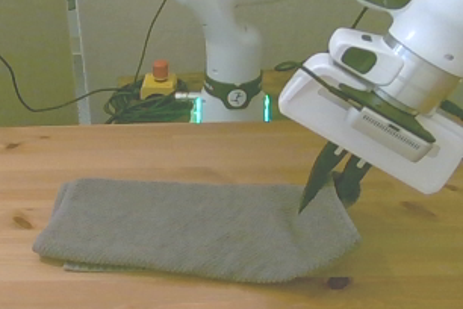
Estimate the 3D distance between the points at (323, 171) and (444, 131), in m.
0.129
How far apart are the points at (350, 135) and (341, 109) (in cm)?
3.1
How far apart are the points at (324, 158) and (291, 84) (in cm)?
9.6
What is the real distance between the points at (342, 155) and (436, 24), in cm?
16.5
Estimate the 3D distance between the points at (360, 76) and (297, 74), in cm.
6.3
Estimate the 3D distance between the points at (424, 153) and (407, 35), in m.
0.131
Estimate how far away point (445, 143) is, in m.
0.612
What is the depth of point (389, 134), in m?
0.623
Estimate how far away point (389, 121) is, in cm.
62.0
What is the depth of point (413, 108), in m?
0.583
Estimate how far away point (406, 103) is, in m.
0.581
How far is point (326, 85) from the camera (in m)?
0.621
